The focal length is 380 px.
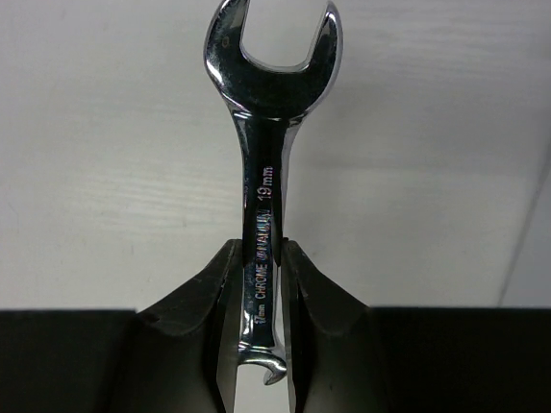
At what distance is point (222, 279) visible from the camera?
10.0cm

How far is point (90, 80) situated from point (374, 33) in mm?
127

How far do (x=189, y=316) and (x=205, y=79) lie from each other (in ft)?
0.40

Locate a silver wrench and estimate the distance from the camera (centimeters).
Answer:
[264,158], 11.6 centimeters

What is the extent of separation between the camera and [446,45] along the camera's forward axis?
0.15m

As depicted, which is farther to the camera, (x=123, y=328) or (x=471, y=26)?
(x=471, y=26)

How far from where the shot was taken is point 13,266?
22.1 cm

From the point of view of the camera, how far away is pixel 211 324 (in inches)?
2.74

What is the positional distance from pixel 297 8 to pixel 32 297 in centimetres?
22.7

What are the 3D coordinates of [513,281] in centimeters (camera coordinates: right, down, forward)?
(12.2, 3.9, 19.9)

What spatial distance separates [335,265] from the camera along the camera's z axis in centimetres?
20.6

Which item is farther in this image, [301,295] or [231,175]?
[231,175]

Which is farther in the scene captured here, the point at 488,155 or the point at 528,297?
the point at 528,297

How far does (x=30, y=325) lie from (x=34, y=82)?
179mm

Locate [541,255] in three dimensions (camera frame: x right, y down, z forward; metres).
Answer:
(0.132, 0.024, 0.192)

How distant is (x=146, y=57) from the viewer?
163 millimetres

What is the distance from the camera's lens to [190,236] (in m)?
0.20

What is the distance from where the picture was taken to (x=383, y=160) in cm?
17.8
